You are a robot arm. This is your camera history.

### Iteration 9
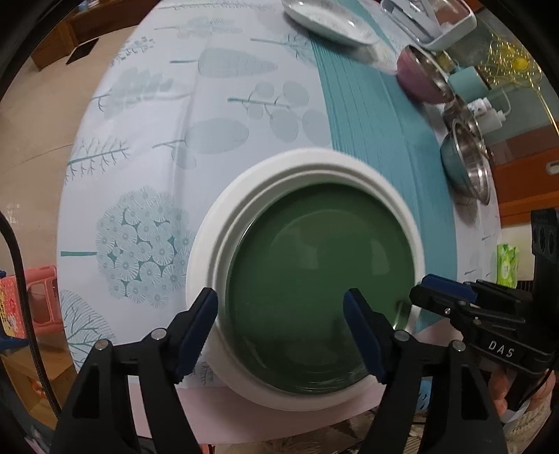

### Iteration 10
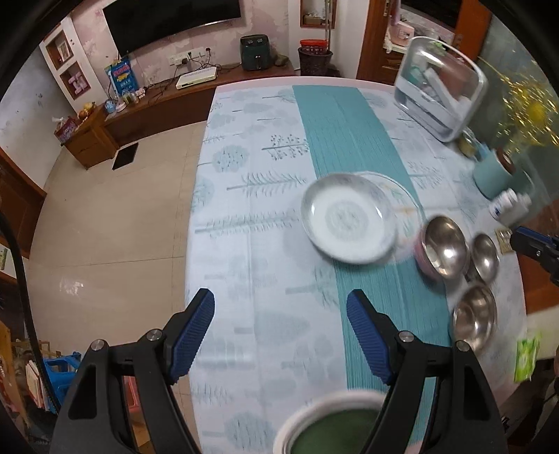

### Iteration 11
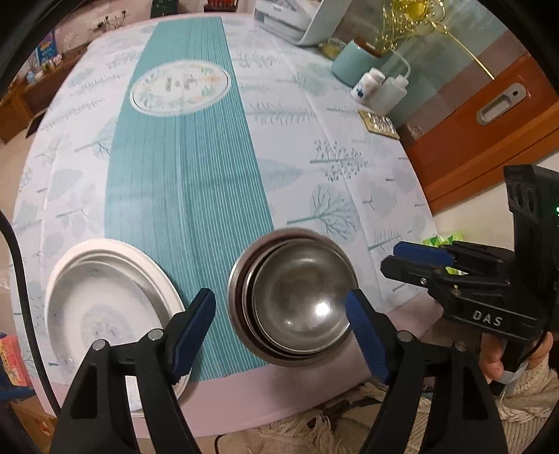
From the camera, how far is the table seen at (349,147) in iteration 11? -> 37.1 centimeters
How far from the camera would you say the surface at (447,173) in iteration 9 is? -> 25.1 centimeters
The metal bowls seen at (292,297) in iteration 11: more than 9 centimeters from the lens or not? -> yes
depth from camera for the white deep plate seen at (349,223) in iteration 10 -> 37.9 centimeters
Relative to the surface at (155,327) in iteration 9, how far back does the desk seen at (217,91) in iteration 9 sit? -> 3.0 centimeters
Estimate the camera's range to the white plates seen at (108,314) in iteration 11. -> 17.8 centimeters
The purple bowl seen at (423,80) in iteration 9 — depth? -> 20.0 centimeters
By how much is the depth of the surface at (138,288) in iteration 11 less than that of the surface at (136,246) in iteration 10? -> 100.3 centimeters
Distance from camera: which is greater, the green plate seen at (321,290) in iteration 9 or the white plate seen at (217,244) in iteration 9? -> the green plate
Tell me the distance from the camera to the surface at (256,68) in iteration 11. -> 37.0 centimeters
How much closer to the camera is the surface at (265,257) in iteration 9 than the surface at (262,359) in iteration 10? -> 14.5 centimeters
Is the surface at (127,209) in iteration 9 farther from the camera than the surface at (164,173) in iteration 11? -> no
